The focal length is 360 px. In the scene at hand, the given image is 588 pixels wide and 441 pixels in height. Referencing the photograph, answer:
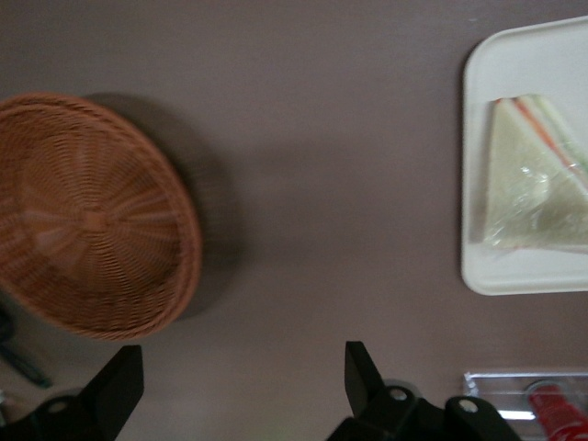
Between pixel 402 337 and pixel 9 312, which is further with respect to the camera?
pixel 9 312

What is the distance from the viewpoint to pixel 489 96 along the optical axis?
0.34 m

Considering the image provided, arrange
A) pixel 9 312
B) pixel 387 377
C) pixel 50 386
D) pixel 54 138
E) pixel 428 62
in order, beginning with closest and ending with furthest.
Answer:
pixel 428 62, pixel 54 138, pixel 387 377, pixel 9 312, pixel 50 386

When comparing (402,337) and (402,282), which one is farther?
(402,337)

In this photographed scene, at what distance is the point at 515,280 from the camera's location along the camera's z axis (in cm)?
39.6

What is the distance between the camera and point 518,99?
0.33 m

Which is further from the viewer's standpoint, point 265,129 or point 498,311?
point 498,311

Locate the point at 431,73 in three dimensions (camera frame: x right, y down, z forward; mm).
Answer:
(128, -145, 337)

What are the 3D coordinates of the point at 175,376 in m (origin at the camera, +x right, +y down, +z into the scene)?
(-0.182, 0.226, 0.530)

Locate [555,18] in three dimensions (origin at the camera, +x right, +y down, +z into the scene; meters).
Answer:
(0.224, -0.178, 0.308)

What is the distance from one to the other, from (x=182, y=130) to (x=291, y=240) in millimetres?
173

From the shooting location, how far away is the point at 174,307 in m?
0.41

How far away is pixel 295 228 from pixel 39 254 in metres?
0.34

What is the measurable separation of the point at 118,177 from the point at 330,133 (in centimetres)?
24.6

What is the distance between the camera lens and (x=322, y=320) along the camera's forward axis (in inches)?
17.94

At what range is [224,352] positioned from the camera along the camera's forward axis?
49.8 cm

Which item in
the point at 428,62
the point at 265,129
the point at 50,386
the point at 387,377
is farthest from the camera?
the point at 50,386

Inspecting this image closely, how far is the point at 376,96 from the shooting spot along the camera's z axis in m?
0.35

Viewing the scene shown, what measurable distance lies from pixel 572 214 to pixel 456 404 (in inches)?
14.06

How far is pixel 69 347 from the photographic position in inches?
21.40

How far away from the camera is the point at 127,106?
0.39m

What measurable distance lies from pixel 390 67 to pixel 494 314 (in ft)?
1.00

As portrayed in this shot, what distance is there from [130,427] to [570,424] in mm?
617
